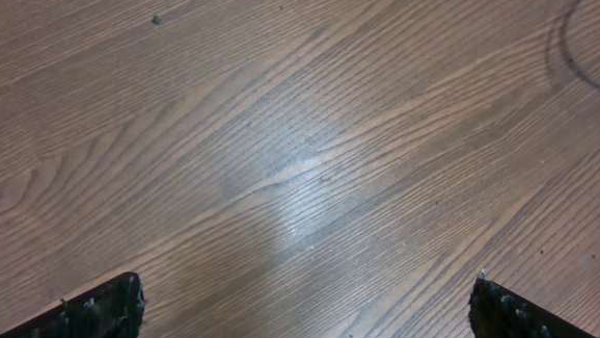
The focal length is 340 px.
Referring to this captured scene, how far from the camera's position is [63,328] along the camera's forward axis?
66 millimetres

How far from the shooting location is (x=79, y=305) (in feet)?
0.234

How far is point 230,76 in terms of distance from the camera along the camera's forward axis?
1.205 feet

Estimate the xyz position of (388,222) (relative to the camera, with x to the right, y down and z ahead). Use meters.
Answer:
(0.095, 0.057, 0.357)

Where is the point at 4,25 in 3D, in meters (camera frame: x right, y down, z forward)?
(-0.301, -0.146, 0.356)

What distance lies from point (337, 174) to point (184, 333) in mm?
217

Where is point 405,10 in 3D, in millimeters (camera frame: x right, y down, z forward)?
(126, -188, 399)

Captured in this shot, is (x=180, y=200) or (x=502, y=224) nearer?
(x=180, y=200)

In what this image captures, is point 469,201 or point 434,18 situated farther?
point 434,18

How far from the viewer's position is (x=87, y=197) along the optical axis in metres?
0.335

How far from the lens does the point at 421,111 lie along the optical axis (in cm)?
38.0

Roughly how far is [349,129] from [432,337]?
23.5 cm

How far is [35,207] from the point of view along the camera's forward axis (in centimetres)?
33.0

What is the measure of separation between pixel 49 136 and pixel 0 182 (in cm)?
6.0

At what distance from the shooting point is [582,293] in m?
0.363

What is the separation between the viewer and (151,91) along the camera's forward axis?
1.172 feet

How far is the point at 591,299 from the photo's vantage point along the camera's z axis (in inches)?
14.29

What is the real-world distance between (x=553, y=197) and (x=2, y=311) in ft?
1.894

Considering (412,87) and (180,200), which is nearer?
(180,200)

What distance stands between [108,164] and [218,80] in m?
0.139

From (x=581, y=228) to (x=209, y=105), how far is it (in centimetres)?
44.4
